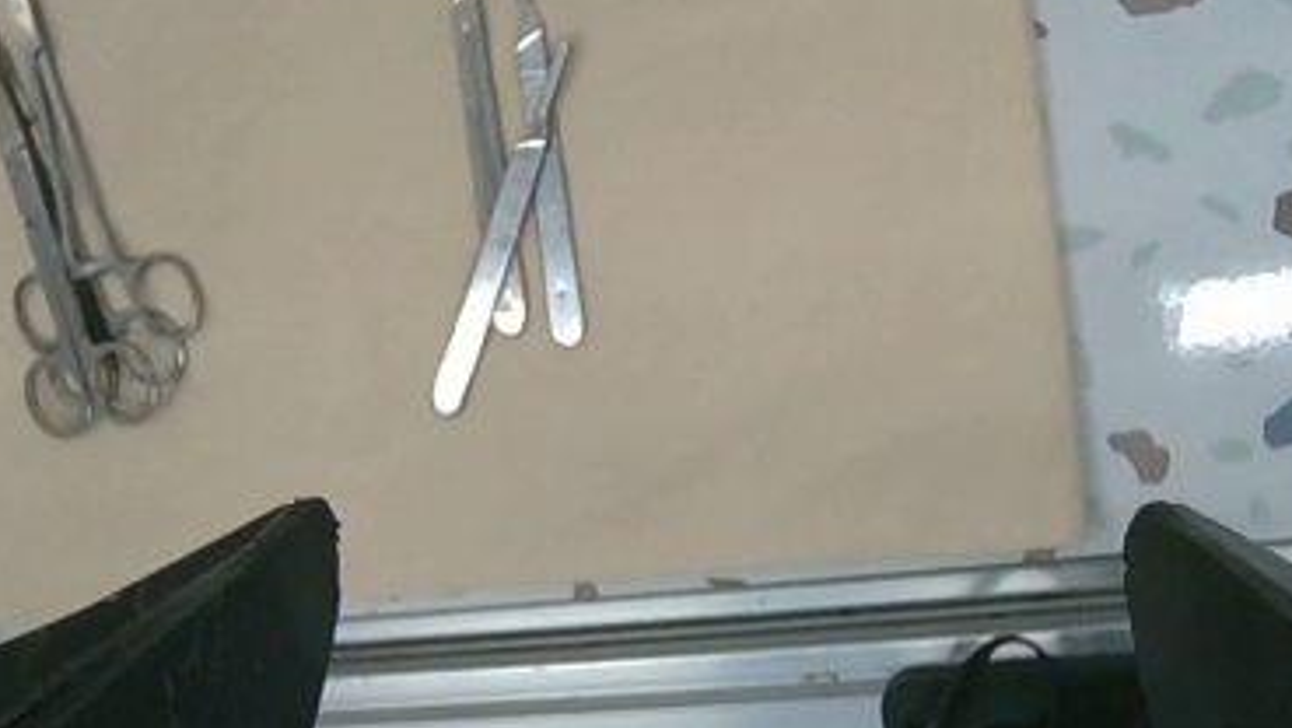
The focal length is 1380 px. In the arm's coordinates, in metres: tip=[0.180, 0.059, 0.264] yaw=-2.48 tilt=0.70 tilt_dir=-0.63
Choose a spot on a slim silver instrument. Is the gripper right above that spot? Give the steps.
Slim silver instrument: pixel (554, 208)
Going straight down, the gripper lands at: (937, 256)
Error right in the picture ~ -0.113 m
Error up in the picture ~ 0.011 m
Picture right, in the arm's axes = (cos(yaw), sin(yaw)) = (cos(-2.48), sin(-2.48)) = (-0.789, -0.614)
Picture up, in the arm's axes = (-sin(yaw), cos(yaw)) = (0.614, -0.789)
Move = error right * picture right + error up * picture up = -0.113 * (-0.789, -0.614) + 0.011 * (0.614, -0.789) = (0.096, 0.061) m
Goal = tip + move = (0.180, 0.059) + (0.096, 0.061) = (0.276, 0.120) m
Distance to move = sqrt(0.096**2 + 0.061**2) = 0.114 m
Lined up (within 0.02 m)? 0.114 >= 0.02, so no
